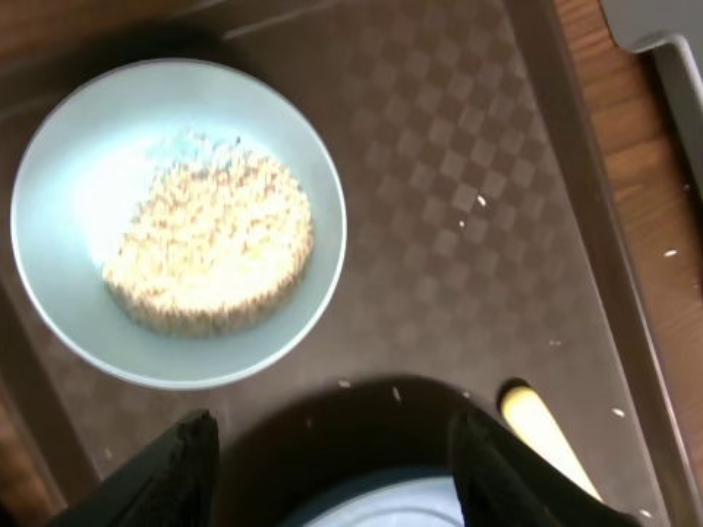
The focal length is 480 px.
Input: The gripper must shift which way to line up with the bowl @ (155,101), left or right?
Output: Going by the photo, left.
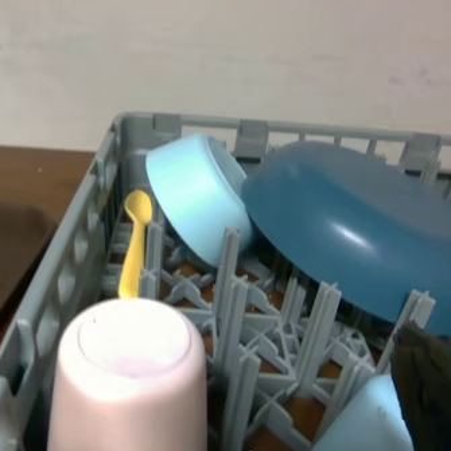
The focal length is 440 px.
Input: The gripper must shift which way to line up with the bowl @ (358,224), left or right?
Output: Going by the photo, right.
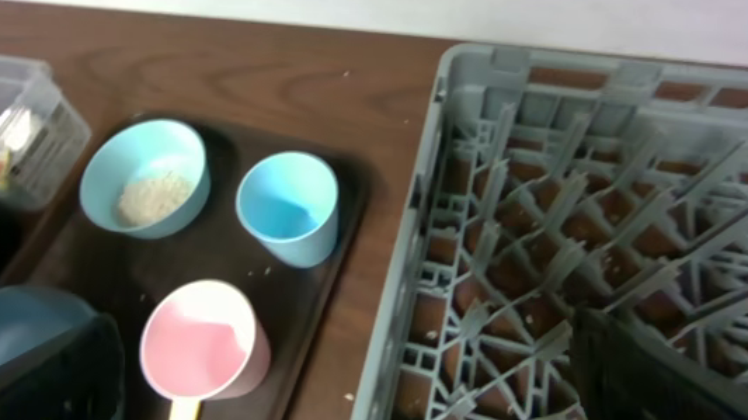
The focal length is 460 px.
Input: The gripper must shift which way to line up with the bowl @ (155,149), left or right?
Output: Going by the photo, left.
